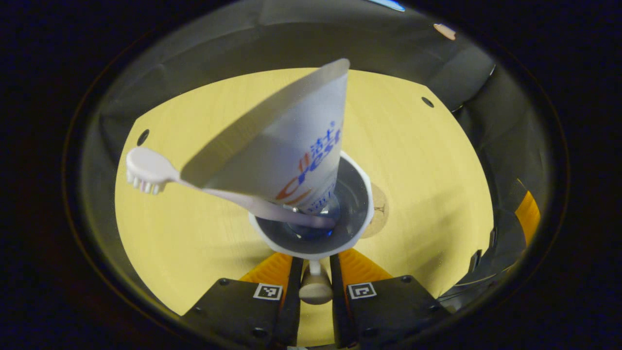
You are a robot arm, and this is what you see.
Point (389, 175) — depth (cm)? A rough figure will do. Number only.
27
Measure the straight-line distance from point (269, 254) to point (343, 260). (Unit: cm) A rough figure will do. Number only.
15
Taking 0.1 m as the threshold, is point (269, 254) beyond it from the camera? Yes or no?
yes
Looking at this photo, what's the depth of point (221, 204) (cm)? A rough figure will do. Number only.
22
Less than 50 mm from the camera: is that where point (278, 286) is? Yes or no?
no
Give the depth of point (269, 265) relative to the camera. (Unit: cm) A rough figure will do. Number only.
10
